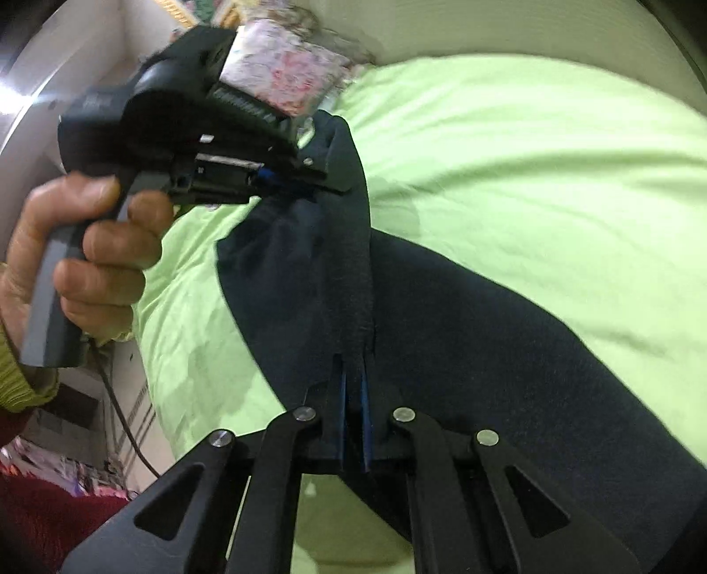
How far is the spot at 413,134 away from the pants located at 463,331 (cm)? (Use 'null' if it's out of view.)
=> 23
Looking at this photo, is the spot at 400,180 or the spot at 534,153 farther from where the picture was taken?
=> spot at 400,180
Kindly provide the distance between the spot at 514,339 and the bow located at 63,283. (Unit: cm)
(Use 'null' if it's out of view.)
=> null
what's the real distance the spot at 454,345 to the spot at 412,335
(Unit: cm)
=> 2
